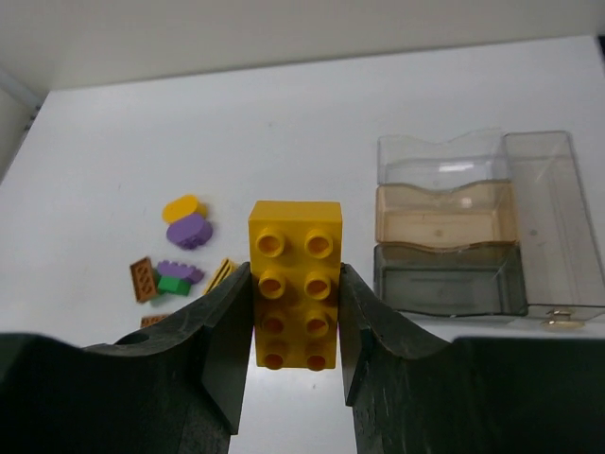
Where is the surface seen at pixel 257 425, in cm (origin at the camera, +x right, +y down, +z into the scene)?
(-6.5, 24.6, 45.1)

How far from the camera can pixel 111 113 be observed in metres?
0.759

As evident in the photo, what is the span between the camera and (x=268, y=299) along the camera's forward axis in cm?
13.4

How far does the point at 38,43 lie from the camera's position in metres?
0.731

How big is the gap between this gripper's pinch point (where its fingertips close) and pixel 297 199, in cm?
42.8

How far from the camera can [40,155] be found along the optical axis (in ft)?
2.477

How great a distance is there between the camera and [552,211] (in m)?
0.479

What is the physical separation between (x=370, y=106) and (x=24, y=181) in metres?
0.688

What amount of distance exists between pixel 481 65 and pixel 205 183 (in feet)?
1.631

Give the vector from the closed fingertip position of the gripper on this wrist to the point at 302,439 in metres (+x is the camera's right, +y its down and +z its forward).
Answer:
(-0.005, 0.234, 0.284)

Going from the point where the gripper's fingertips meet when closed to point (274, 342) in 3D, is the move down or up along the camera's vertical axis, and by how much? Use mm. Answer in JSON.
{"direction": "down", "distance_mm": 26}

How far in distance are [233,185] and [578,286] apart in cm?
49.6

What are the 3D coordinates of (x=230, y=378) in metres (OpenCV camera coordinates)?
(-0.022, 0.041, 0.099)

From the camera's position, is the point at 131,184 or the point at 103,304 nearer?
the point at 103,304

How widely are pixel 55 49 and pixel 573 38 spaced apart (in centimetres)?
95.1

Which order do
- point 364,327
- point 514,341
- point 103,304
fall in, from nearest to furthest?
point 514,341, point 364,327, point 103,304

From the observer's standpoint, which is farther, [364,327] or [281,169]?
[281,169]

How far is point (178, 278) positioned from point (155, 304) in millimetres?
66

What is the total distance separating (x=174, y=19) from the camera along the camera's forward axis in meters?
0.644

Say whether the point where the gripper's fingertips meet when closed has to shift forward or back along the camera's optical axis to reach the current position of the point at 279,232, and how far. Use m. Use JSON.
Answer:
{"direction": "back", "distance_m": 0.026}

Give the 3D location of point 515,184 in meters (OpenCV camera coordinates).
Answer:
(0.281, -0.054, 0.505)

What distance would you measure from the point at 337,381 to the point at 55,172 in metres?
0.667

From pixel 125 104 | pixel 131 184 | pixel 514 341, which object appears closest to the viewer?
pixel 514 341

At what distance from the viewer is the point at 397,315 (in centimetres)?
9.2

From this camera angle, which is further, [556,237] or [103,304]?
[103,304]

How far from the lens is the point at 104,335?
54.7cm

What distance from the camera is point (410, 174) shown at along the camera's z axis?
21.56 inches
